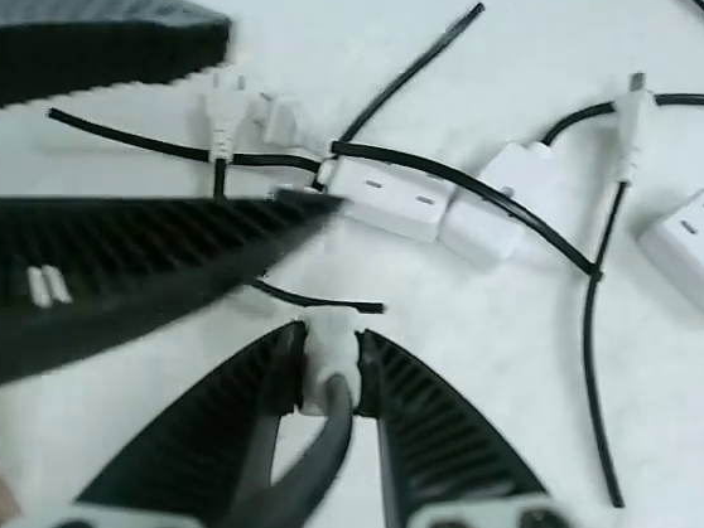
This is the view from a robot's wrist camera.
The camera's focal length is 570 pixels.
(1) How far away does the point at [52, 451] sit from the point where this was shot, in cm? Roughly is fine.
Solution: 22 cm
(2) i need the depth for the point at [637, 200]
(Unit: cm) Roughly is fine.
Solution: 25 cm
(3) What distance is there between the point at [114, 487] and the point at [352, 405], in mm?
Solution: 50 mm
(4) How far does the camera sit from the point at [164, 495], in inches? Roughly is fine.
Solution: 3 in
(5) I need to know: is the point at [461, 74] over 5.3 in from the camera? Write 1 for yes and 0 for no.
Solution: 1
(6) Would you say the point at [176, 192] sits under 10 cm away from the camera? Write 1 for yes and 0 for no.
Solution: 0
